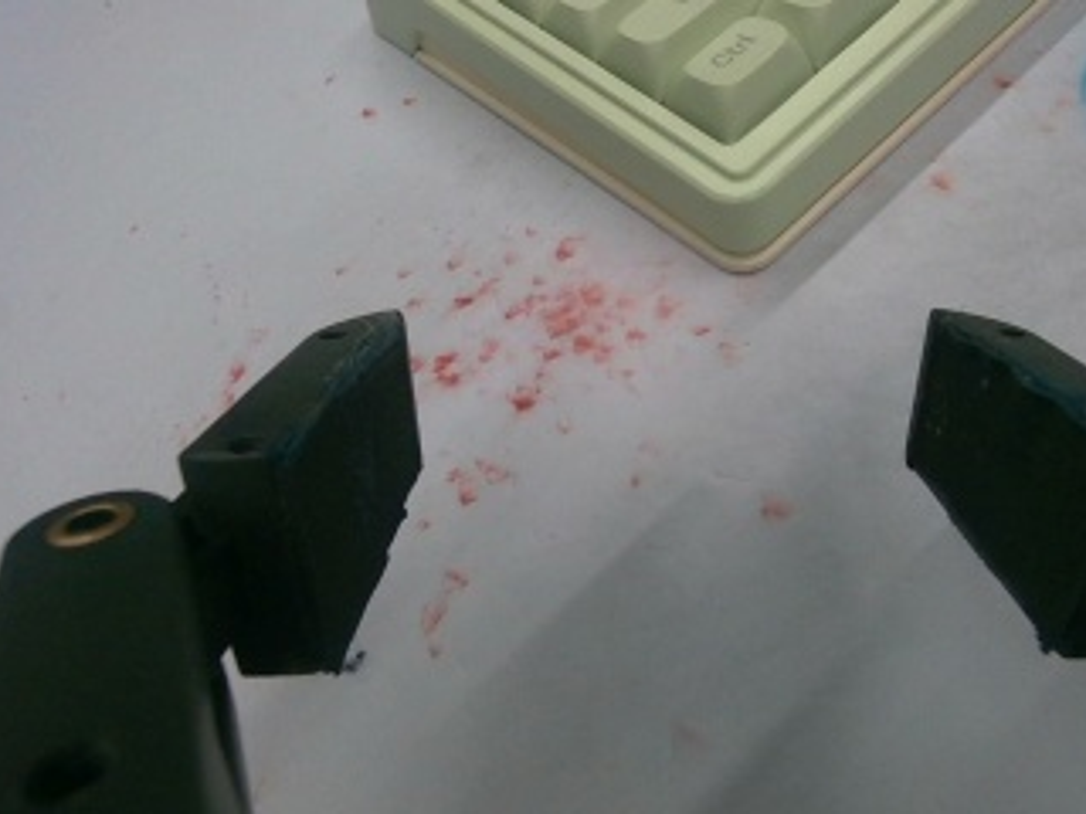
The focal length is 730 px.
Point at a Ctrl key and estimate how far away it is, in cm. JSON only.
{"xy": [751, 69], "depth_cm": 12.9}
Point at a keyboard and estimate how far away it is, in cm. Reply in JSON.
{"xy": [724, 106], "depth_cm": 13.0}
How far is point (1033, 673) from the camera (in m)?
0.103
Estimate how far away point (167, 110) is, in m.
0.222
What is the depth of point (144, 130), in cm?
22.0
